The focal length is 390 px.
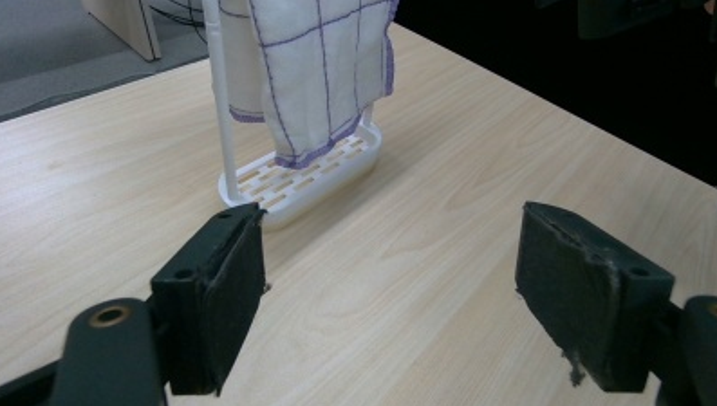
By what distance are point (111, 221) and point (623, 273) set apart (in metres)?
0.34

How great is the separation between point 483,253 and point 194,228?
0.24 metres

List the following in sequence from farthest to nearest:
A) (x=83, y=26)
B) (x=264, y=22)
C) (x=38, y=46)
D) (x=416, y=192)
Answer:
(x=83, y=26), (x=38, y=46), (x=416, y=192), (x=264, y=22)

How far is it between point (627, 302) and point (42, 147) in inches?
17.19

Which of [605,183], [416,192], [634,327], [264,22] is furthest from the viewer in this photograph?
[605,183]

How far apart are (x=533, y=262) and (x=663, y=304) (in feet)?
0.09

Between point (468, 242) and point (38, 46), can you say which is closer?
point (468, 242)

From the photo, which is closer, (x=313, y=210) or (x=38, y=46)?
(x=313, y=210)

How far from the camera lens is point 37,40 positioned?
1562 millimetres

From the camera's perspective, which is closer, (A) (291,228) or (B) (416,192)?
(A) (291,228)

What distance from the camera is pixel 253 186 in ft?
1.09

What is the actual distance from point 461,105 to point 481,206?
0.556 feet

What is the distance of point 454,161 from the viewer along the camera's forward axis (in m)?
0.41

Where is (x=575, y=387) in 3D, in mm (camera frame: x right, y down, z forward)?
(148, 126, 266)

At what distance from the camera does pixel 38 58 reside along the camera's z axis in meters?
1.48

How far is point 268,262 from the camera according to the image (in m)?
0.30

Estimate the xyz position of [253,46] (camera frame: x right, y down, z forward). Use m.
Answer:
(-0.060, -0.090, 0.223)

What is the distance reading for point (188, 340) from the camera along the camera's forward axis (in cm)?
6.5

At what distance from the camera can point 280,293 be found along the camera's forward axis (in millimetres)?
284

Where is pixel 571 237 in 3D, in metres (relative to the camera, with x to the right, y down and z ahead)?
(0.043, 0.007, 0.078)

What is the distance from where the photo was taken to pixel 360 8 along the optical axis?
250mm

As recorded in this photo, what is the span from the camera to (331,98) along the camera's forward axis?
10.43 inches

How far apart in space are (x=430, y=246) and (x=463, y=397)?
11.9cm
